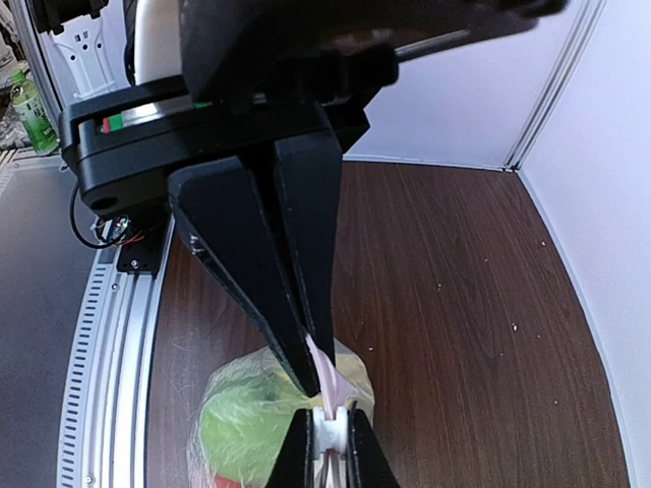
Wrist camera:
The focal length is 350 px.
Ranking the surface at (289, 266) and the surface at (505, 85) by depth, the farther comes out as the surface at (505, 85).
The scene depth at the surface at (220, 299) is 45.6 centimetres.
Comparing how far the surface at (367, 466) and the surface at (456, 283) are from the camera, the nearer is the surface at (367, 466).
The actual distance between the surface at (309, 268) and the surface at (456, 283) is close to 46.8 centimetres.
The direct distance between the surface at (220, 299) and the surface at (505, 85) works out to 65.4 centimetres.
Relative to the camera, the surface at (157, 321) sits at a depth of 42.2 centimetres.
The distance from the camera to the surface at (309, 268) is 9.4 centimetres.
